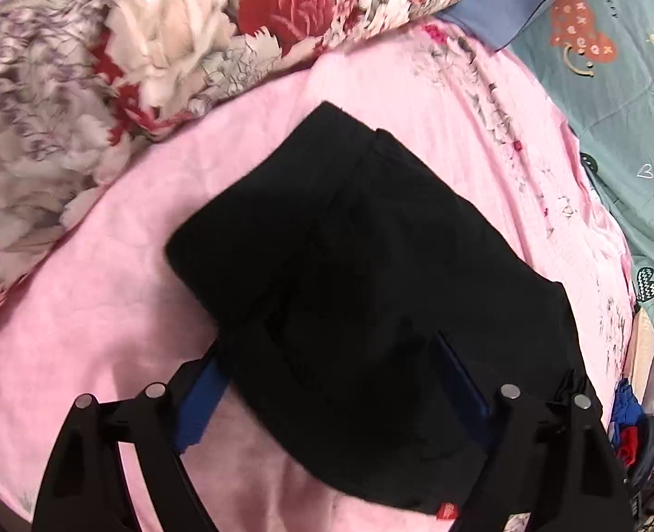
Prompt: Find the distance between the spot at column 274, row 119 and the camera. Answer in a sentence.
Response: The depth of the spot at column 274, row 119 is 157 mm.

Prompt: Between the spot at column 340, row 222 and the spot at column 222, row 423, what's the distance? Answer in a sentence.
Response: The spot at column 340, row 222 and the spot at column 222, row 423 sit about 106 mm from each other.

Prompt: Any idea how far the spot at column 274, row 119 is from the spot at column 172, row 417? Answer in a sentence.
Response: The straight-line distance between the spot at column 274, row 119 and the spot at column 172, row 417 is 164 mm.

